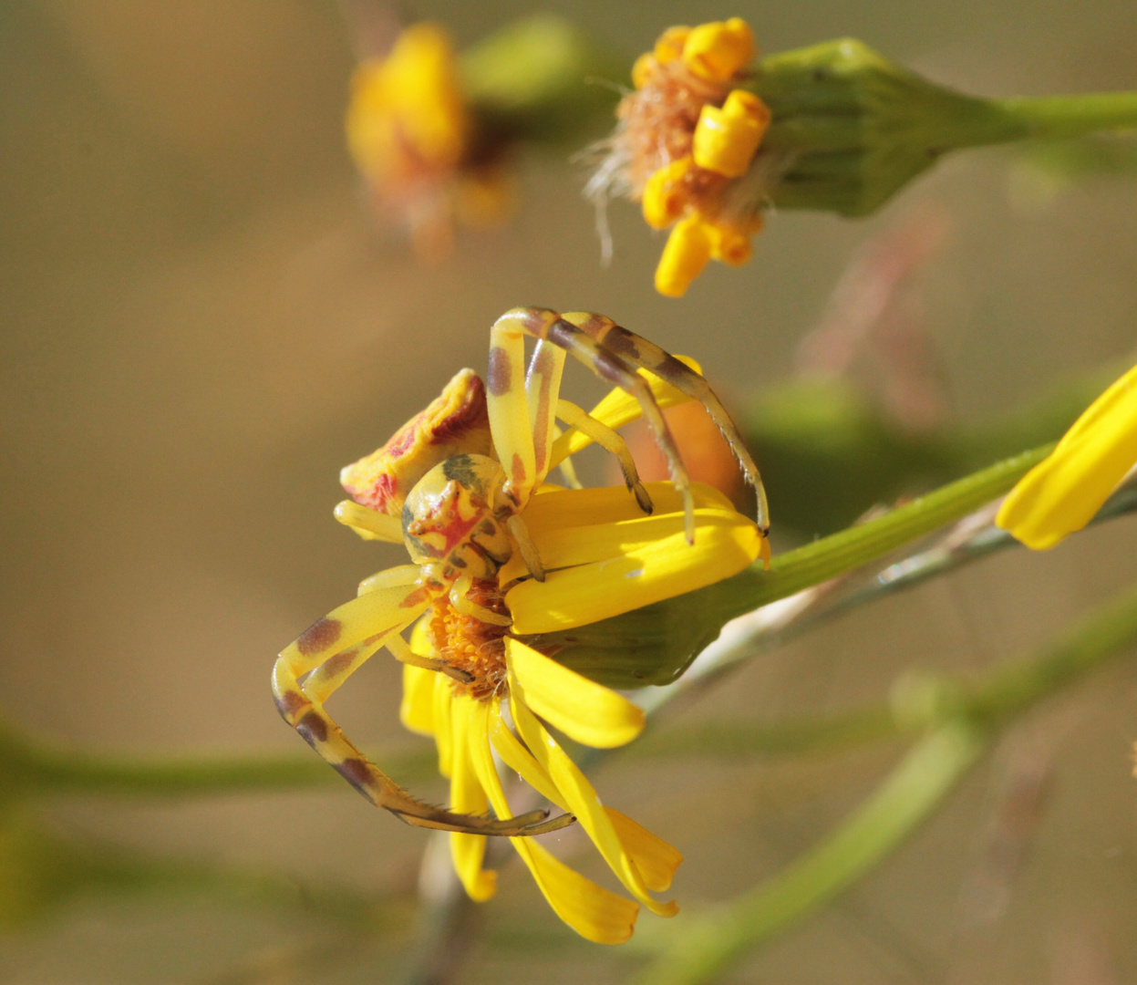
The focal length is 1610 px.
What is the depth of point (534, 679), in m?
0.045
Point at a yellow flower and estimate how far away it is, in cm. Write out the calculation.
Position in the image: (542, 689)
Edges: (555, 911), (601, 401)
Span in pixels = √((601 - 555)² + (911 - 401)²) = 512 px
Physical span ≈ 1.5 cm
Distance = focal length × physical span / span in pixels = 1610 × 1.5 / 512 = 4.7 cm
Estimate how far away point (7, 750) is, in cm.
6.9
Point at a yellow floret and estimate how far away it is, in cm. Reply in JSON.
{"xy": [730, 133], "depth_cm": 5.3}
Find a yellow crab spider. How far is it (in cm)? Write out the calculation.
Position in the image: (473, 523)
Edges: (323, 754), (610, 322)
Span in pixels = √((610 - 323)² + (754 - 322)²) = 519 px
Physical span ≈ 1.6 cm
Distance = focal length × physical span / span in pixels = 1610 × 1.6 / 519 = 5.0 cm
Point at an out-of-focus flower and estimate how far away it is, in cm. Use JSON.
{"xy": [690, 149], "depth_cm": 5.5}
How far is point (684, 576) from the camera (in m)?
0.044
